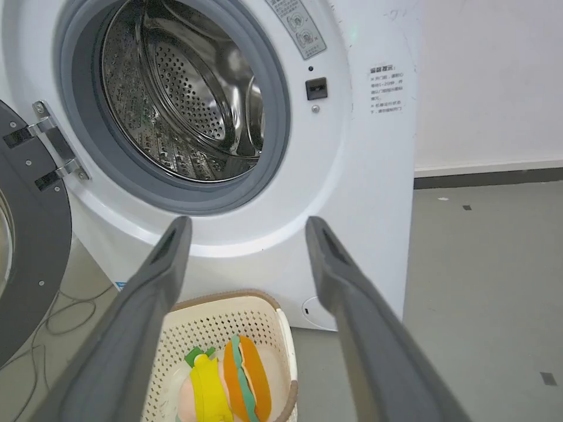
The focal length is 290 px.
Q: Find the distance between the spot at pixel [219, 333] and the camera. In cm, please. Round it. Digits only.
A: 57
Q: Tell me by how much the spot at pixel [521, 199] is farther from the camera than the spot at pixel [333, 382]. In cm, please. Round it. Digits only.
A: 29
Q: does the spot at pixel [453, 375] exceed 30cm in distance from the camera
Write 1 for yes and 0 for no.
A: 1
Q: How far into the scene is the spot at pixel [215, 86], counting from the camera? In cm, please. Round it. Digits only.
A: 70
